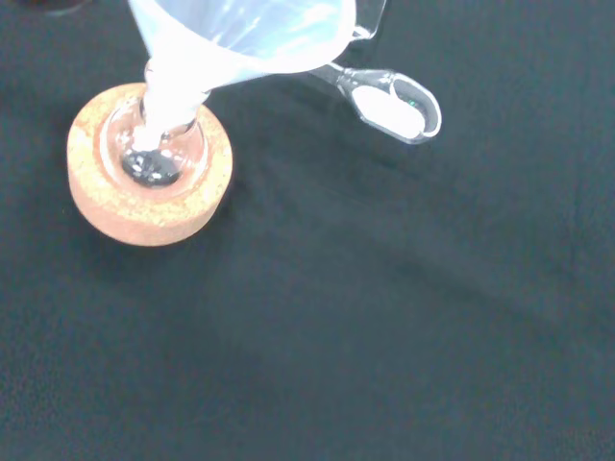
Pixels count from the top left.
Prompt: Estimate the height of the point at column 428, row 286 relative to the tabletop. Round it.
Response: Its height is 0 centimetres.

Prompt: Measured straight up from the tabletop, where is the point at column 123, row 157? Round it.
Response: Its height is 3 centimetres.

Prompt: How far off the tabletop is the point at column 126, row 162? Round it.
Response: Its height is 3 centimetres.

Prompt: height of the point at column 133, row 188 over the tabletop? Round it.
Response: Its height is 3 centimetres.

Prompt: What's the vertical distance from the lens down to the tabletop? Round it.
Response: It's 30 centimetres up.

